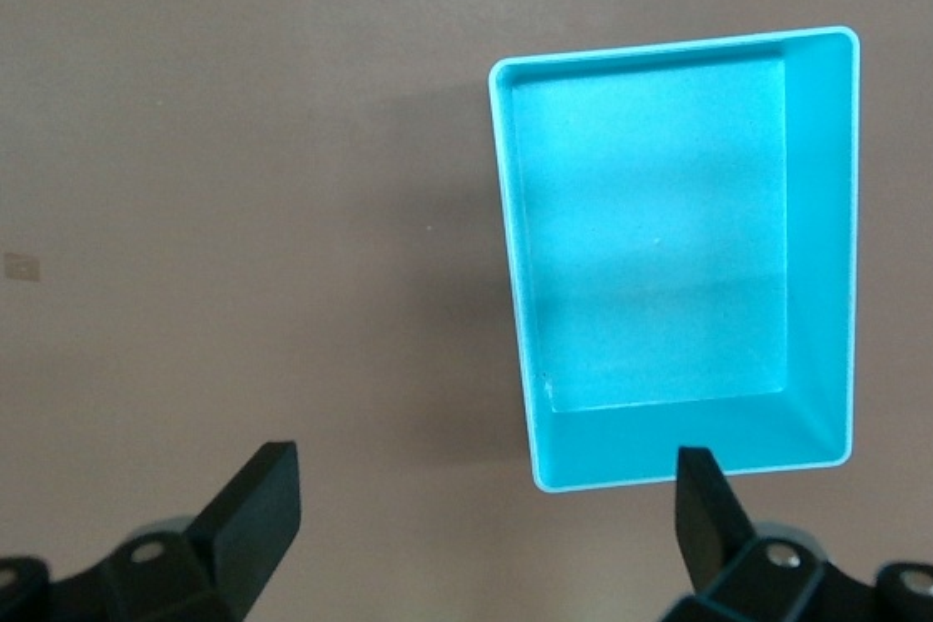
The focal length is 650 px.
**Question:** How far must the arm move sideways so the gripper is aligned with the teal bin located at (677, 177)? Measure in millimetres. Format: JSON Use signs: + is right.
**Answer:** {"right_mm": 131}

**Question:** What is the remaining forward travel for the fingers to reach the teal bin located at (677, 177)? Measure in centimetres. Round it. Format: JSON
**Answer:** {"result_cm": 38}

